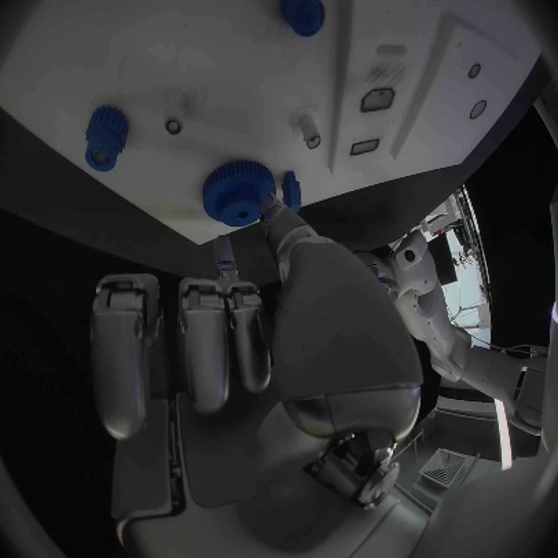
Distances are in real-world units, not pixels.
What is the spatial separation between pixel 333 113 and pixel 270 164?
0.182ft

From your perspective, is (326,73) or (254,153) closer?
(326,73)

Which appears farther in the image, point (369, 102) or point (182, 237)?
point (182, 237)

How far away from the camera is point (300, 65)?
0.066 metres

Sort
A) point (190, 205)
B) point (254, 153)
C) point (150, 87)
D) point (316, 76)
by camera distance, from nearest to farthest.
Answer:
point (150, 87) < point (316, 76) < point (254, 153) < point (190, 205)

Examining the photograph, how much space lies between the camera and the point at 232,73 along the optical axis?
0.063m

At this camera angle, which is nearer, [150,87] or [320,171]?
[150,87]

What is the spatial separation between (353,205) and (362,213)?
4.6cm

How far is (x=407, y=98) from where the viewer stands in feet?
0.268

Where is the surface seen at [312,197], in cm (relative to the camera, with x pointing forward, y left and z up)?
(19.1, -3.7, 7.1)

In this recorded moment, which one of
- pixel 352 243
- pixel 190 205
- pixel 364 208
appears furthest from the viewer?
pixel 352 243

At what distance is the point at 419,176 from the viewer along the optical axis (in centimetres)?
19.7

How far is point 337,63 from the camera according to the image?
66 mm

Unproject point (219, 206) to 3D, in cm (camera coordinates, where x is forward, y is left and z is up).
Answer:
(13.1, 4.6, 4.4)

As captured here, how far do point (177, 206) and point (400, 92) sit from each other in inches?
7.17

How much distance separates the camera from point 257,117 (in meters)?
0.090

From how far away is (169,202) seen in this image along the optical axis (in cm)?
13.1

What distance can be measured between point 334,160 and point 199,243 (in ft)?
0.564

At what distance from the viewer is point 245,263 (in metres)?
0.345

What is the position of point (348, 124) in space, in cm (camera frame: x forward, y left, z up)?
(9.8, -4.6, 7.9)

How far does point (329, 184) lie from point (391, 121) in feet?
0.273

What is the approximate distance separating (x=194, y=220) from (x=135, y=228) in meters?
0.063

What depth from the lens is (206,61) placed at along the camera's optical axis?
5.4 centimetres
